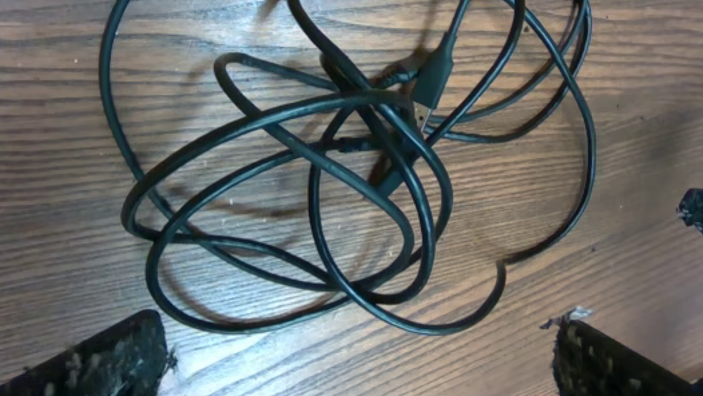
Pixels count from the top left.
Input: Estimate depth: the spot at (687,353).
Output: Depth: 0.425 m.
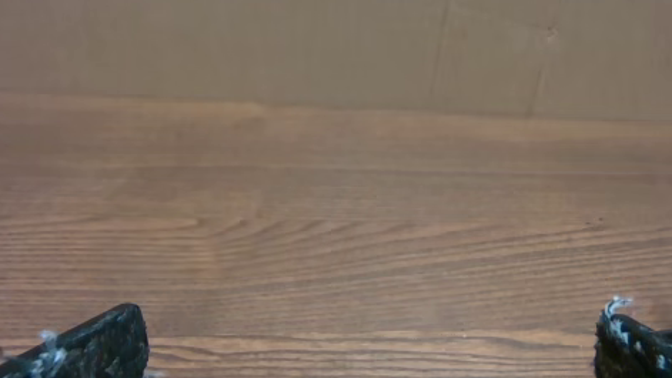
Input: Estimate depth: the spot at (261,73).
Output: Depth: 0.601 m.
